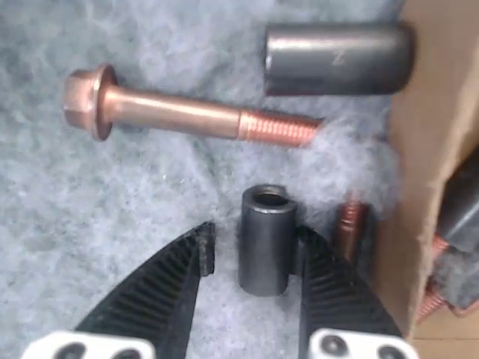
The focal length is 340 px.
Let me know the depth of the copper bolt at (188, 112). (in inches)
Relative to the camera, the copper bolt at (188, 112) sits at a depth of 3.8 inches.
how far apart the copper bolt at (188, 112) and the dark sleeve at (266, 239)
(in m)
The real-world distance between the copper bolt at (188, 112) and the dark sleeve at (266, 239) is approximately 0.046 metres.
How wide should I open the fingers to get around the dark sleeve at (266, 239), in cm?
The dark sleeve at (266, 239) has a width of 2.1 centimetres.
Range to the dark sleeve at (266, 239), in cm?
Seen from the camera, the dark sleeve at (266, 239) lies at a depth of 10.9 centimetres.
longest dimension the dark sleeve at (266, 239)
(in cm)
At full length, the dark sleeve at (266, 239) measures close to 3.8 centimetres.
